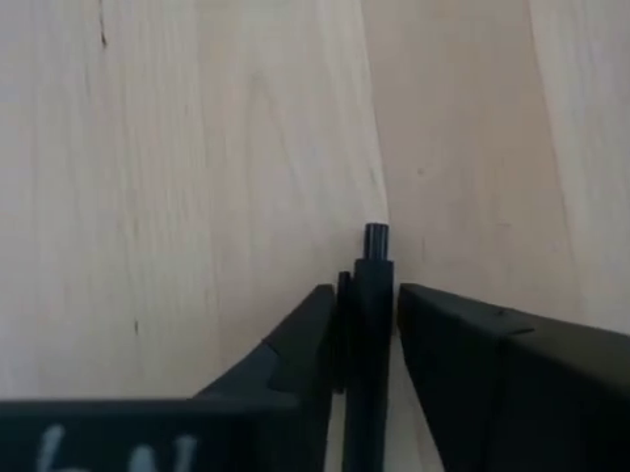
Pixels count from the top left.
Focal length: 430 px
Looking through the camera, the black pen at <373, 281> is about 4.0 in away.
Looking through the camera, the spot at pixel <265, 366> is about 2.6 in away.
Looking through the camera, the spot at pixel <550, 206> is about 4.3 in away.
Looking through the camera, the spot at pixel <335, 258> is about 4.3 in away.
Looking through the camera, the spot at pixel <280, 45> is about 4.5 in away.
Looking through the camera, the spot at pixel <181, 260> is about 4.3 in away.
